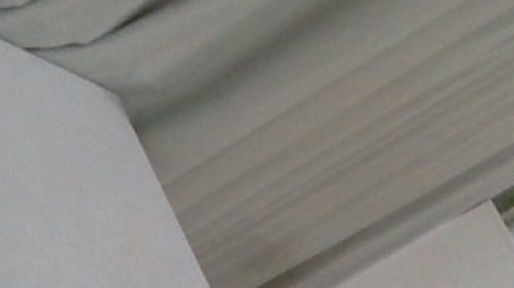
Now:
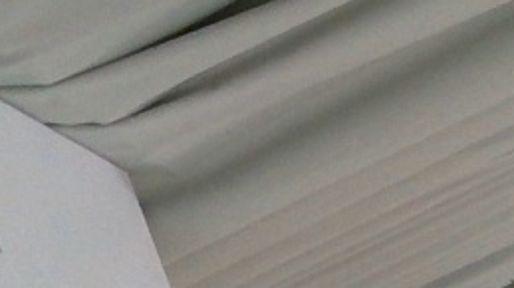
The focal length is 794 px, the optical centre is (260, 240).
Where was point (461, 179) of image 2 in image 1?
[458, 74]
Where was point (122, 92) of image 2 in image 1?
[97, 8]
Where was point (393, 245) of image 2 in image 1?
[396, 148]
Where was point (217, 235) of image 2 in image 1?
[213, 150]
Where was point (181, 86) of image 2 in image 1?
out of view
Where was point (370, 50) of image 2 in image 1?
out of view
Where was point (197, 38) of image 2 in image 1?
out of view
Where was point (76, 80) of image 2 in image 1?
out of view
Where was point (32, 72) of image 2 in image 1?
out of view
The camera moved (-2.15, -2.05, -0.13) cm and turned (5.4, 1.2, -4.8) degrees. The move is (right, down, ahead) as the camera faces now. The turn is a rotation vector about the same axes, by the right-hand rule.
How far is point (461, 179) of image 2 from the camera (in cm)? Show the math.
Match in image 1: (458, 74)
Lens distortion: small
With the camera's turn undone = (458, 74) rotated by (-5.4, -1.2, 4.8) degrees = (448, 167)
Parallax in x = 448 − 461 = -13 px
Pixels from centre = 448 − 260 = 188 px
Depth = (focal length × move right − pixels from centre × move ahead) ÷ parallax = (794 × (-2.15) − 188 × (-0.13)) ÷ (-13) = (-1707.1 − (-24.44)) ÷ (-13) = -1682.66 ÷ (-13) = 129.4 cm
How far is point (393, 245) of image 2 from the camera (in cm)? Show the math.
Match in image 1: (396, 148)
Lens distortion: small
With the camera's turn undone = (396, 148) rotated by (-5.4, -1.2, 4.8) degrees = (382, 234)
Parallax in x = 382 − 393 = -11 px
Pixels from centre = 382 − 260 = 122 px
Depth = (focal length × move right − pixels from centre × move ahead) ÷ parallax = (794 × (-2.15) − 122 × (-0.13)) ÷ (-11) = (-1707.1 − (-15.86)) ÷ (-11) = -1691.24 ÷ (-11) = 153.7 cm
